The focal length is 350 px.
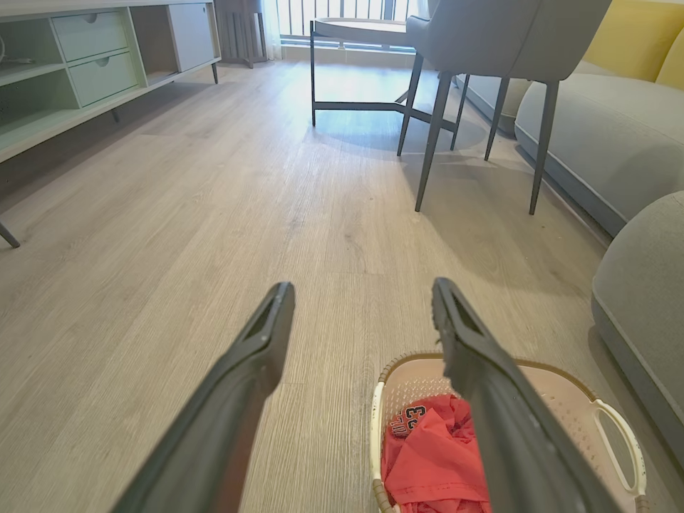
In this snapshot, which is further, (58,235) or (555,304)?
(58,235)

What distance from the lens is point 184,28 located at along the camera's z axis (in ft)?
6.125

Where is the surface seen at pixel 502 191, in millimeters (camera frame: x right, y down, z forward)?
(591, -242, 1225)

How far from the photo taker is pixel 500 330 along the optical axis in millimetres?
711

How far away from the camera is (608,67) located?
1.668 m

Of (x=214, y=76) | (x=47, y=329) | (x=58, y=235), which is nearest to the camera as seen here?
(x=47, y=329)

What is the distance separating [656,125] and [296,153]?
1.219 meters

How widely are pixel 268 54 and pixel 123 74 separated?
6.315 ft

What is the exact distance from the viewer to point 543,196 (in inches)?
47.37

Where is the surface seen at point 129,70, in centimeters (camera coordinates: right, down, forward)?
(-90.9, -79.6, 150.3)

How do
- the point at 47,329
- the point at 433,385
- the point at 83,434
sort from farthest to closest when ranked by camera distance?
the point at 47,329
the point at 83,434
the point at 433,385

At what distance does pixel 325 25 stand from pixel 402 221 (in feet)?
3.027

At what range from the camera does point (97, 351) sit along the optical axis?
2.276 ft

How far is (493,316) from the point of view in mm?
744

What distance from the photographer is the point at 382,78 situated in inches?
103.85

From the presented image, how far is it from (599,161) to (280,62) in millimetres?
2916

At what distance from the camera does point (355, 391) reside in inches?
24.18

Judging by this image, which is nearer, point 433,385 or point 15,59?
point 433,385

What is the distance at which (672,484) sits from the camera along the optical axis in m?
0.466

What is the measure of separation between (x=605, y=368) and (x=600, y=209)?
0.556 meters

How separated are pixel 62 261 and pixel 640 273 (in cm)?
125.1

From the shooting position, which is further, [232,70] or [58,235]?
[232,70]

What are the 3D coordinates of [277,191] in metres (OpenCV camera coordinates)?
(-0.219, -0.225, 1.200)
